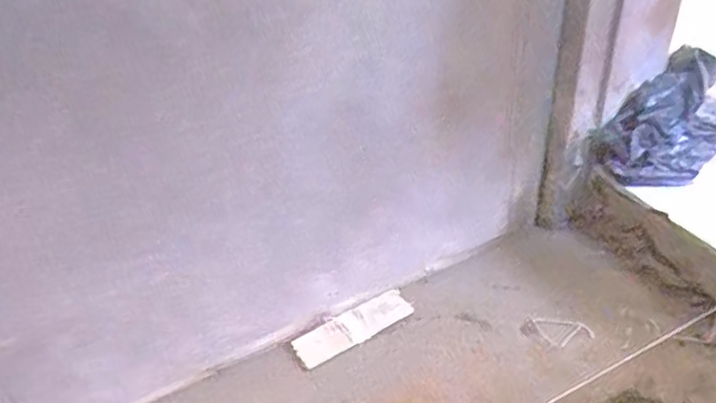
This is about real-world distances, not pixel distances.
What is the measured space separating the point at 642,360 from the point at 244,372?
430 mm

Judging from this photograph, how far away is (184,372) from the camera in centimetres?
68.4

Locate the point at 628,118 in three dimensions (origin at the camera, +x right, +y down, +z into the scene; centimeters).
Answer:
(31.6, -9.7, 70.7)

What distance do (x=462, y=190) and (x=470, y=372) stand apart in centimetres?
21.7

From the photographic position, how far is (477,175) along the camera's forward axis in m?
0.74

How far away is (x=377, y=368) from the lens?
27.09 inches

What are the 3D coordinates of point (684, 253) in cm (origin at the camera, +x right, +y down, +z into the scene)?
(36.7, 5.8, 67.7)

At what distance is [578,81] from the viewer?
0.69 m

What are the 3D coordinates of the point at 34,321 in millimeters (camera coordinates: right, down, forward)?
(-298, 110, 554)

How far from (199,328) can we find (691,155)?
2.020 feet

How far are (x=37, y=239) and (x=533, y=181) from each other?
0.57 m

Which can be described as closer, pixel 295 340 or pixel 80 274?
pixel 80 274

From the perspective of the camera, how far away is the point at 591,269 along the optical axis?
29.02 inches

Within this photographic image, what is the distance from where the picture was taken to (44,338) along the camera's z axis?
1.866 ft

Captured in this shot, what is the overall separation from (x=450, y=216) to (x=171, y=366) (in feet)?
1.22

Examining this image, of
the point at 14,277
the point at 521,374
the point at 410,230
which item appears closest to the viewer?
the point at 14,277

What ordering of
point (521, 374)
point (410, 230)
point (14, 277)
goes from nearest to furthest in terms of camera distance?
point (14, 277), point (521, 374), point (410, 230)

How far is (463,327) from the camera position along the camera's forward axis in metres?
0.71

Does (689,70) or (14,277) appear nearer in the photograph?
(14,277)

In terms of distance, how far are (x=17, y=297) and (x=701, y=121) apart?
0.79 m

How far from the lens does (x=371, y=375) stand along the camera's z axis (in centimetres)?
68.1

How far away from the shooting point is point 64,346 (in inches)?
23.10
